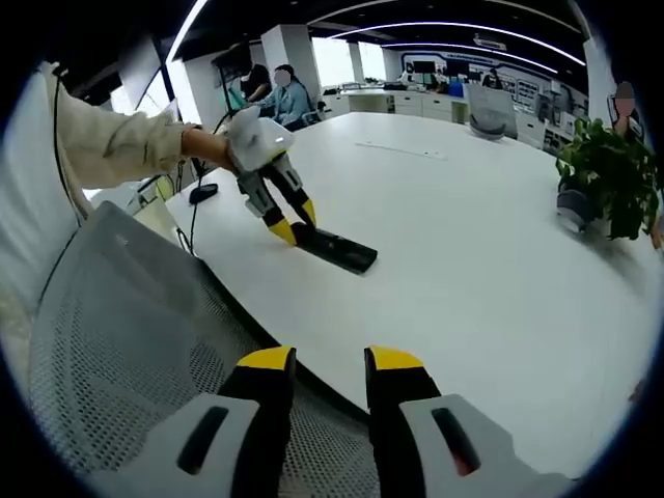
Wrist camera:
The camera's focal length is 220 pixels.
Input: How far off is the counter at (467, 270) from whoever took this picture? No need to be exact.
Output: around 25 cm
Input: what is distance of the remote control at (337, 249) to the camera
No need to be exact.
Output: around 31 cm
Input: Has pixel (342, 195) got more than 60 cm of space between it and the camera?
Output: no
Input: I want to know how far pixel (506, 334) is from the camera. No need to be exact.
Output: around 17 cm
Input: Tell me how far into the scene pixel (512, 233) sits, measured from the camera. No need to be exact.
Output: around 27 cm
Input: What is the depth value of pixel (385, 138)? No need to be exact.
Output: around 67 cm
